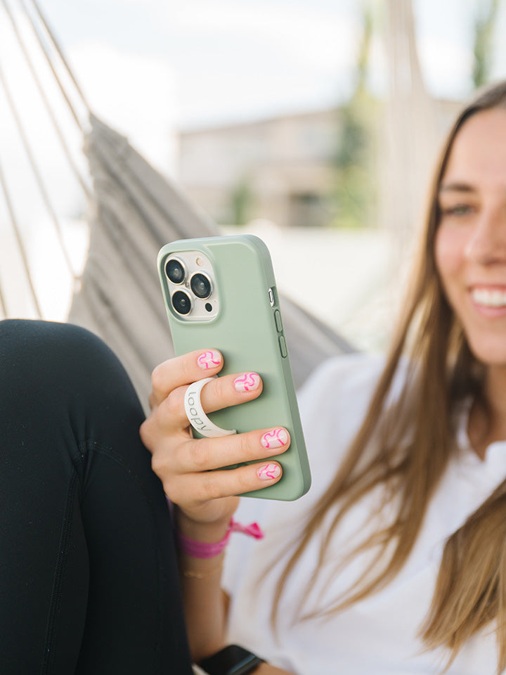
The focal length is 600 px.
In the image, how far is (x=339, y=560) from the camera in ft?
2.68

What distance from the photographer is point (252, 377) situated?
0.50 metres

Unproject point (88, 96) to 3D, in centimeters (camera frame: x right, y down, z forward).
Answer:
(-28, -40, 101)

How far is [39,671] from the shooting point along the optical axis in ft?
1.67

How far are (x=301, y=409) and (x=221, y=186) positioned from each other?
573 inches

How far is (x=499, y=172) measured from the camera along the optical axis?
0.83 m

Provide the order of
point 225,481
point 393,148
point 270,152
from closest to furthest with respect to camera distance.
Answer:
point 225,481, point 393,148, point 270,152

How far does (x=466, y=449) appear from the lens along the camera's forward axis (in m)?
0.87

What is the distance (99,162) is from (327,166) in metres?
14.1

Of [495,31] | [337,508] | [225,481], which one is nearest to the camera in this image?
[225,481]

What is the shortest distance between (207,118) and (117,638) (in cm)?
1607

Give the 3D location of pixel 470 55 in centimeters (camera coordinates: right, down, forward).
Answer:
(402, -522, 1116)

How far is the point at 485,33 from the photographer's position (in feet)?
36.7

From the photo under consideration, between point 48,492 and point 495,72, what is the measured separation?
40.3ft

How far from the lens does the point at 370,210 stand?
11961 millimetres

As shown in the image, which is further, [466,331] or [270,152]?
[270,152]

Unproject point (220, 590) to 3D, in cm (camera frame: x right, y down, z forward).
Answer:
(-4, 32, 75)

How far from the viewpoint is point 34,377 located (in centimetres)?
55

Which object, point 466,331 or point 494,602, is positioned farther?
point 466,331

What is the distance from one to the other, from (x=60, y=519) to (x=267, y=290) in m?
0.27

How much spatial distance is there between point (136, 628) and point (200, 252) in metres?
0.36

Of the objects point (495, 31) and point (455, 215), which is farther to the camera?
point (495, 31)

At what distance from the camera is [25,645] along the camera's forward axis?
0.50 meters
